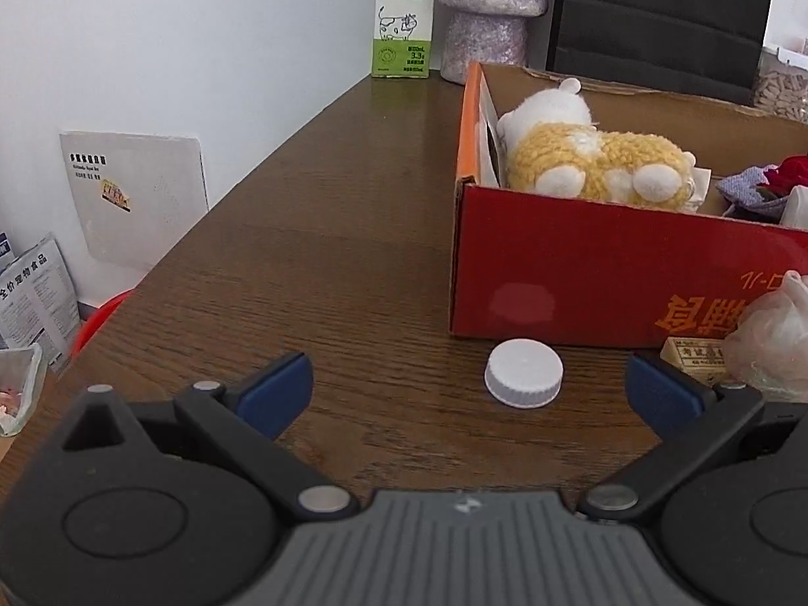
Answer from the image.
The yellow-and-white plush toy @ (556, 151) and the cardboard box @ (552, 270): which one is nearer to the camera? Answer: The cardboard box
Would the white bottle cap @ (523, 374) go between two walls 4 cm apart? Return a boolean. Answer: True
Distance of the white bottle cap @ (523, 374) from the lens in cm? Answer: 17.6 cm
